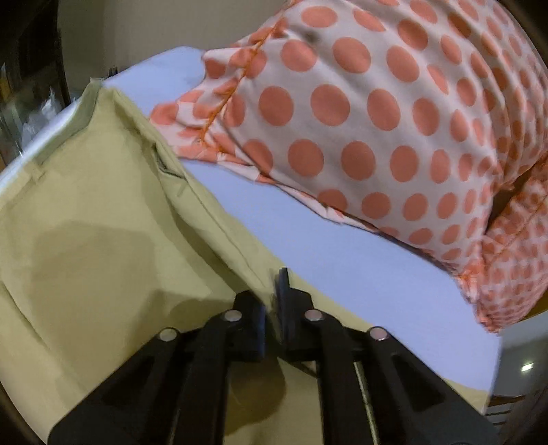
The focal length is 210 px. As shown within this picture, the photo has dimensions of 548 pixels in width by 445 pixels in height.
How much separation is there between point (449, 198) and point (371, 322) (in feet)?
0.448

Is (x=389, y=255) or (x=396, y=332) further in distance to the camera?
(x=389, y=255)

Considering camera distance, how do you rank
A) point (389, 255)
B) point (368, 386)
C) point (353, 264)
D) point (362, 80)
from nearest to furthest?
point (368, 386) → point (362, 80) → point (353, 264) → point (389, 255)

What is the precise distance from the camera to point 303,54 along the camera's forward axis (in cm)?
11.1

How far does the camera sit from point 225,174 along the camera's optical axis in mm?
159

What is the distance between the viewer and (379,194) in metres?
0.153

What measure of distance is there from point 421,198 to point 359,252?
0.246 ft

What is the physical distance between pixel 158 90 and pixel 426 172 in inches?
10.90

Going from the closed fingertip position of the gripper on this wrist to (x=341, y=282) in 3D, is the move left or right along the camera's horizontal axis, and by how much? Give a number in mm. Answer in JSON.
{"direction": "right", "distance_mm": 55}

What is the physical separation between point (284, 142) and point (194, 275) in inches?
4.32

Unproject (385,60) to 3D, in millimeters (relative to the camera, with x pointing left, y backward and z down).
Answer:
(-80, -98, -116)

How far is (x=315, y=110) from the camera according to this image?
12.7cm

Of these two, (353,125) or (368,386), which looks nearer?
(368,386)

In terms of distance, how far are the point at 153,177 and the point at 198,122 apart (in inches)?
2.57

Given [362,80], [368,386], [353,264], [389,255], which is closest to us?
[368,386]

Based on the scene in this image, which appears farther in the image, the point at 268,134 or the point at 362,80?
the point at 268,134

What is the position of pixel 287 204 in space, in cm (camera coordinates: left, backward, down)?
(-1.2, -16.8, -1.5)

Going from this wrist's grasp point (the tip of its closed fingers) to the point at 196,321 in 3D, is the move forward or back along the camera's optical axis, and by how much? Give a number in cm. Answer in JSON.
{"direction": "back", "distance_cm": 2.1}

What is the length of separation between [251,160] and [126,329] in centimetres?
15.2

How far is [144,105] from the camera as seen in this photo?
157 millimetres

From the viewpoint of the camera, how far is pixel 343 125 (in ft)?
0.420

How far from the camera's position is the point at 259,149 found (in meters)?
0.154

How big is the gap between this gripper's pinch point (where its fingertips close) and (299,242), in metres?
0.039

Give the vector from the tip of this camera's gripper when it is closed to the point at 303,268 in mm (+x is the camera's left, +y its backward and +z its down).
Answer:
(-22, -20, -2)

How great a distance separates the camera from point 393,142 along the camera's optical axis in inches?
5.02

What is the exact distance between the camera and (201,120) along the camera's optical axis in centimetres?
16.0

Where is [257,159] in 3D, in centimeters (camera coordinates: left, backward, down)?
(1.2, -15.9, -5.0)
